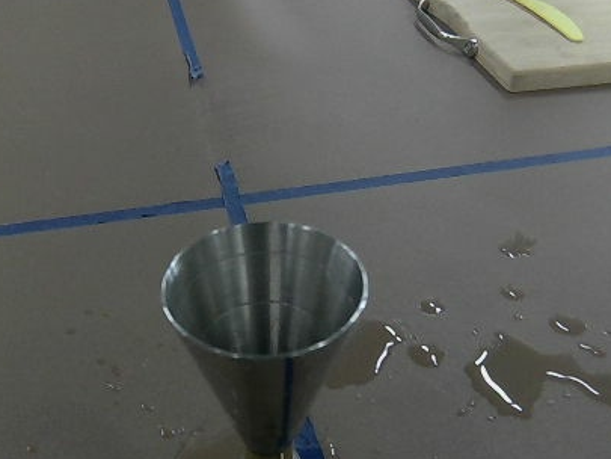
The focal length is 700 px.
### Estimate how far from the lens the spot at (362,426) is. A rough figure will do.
11 in or so.

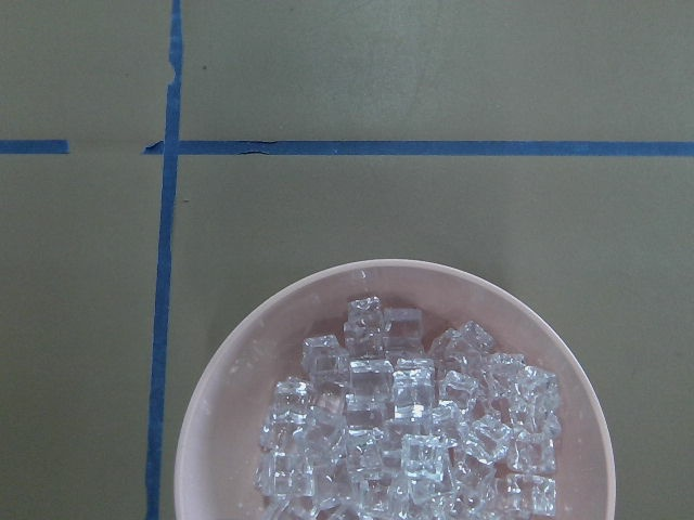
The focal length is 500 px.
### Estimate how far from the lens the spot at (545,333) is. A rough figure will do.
9 in or so.

